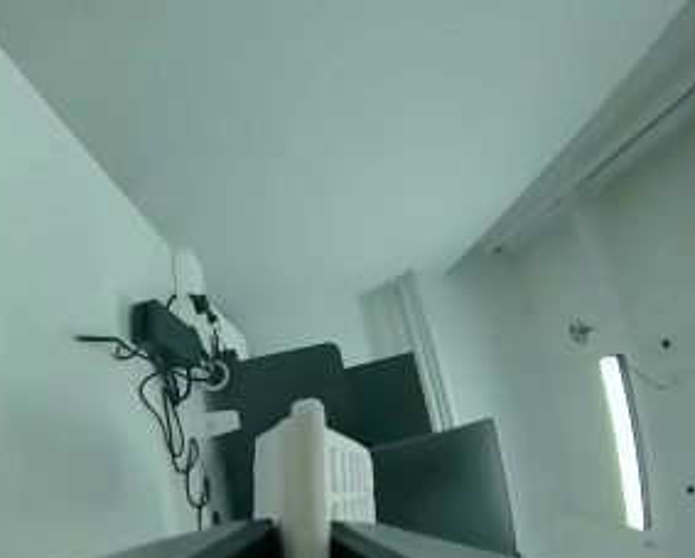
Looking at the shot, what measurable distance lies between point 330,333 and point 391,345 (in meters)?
0.516

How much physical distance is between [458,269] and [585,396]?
5.046 feet

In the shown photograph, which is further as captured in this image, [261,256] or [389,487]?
[261,256]

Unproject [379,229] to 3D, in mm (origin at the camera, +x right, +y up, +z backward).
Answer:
(183, 280, -2136)

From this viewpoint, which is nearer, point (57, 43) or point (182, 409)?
point (182, 409)

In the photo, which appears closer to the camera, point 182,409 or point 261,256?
point 182,409

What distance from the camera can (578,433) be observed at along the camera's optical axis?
2734 millimetres

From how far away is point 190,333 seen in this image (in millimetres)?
454

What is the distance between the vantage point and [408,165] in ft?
5.398

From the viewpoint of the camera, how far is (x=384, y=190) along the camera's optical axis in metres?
1.784

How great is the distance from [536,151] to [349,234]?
1067mm

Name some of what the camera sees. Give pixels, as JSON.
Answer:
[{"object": "calculator", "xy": [308, 544]}]

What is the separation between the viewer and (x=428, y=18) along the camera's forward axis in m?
0.985

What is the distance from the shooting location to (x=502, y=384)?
9.904 feet

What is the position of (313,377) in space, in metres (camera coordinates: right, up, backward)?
(-0.054, -0.158, -0.581)

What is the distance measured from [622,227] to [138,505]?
3.180 meters

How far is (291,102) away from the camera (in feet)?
3.686

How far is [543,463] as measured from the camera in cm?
278.9
